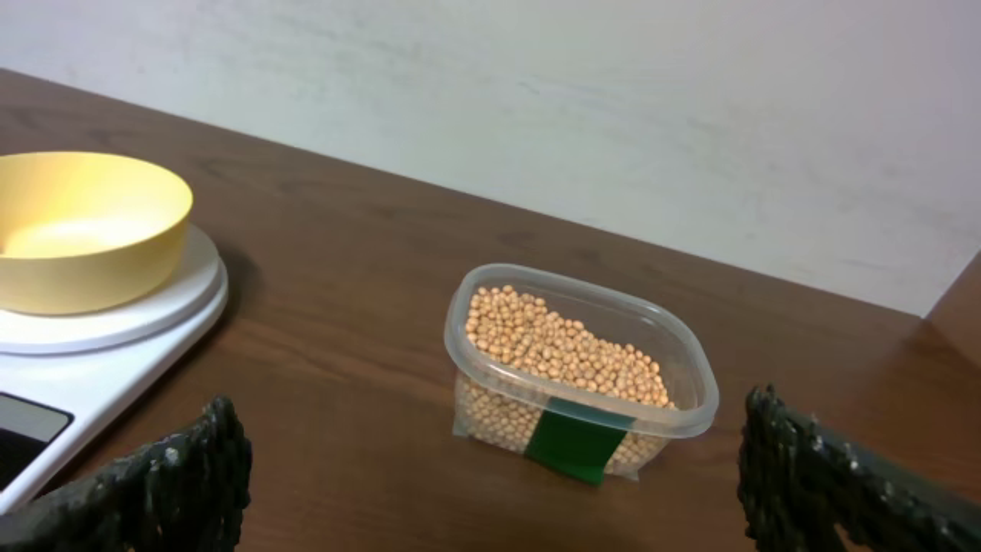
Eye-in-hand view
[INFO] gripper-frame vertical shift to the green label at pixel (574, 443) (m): down: 0.131
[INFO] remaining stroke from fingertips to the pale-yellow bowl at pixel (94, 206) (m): 0.226
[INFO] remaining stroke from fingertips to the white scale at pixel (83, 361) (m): 0.142
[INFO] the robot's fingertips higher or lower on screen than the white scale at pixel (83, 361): lower
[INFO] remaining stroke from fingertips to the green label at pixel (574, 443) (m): 0.142
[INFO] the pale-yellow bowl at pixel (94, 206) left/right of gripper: left
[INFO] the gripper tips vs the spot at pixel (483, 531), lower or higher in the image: higher
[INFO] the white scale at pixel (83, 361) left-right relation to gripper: left
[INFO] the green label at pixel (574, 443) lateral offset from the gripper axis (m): right: 0.048
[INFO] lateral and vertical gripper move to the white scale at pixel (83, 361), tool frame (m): left: 0.212; down: 0.078
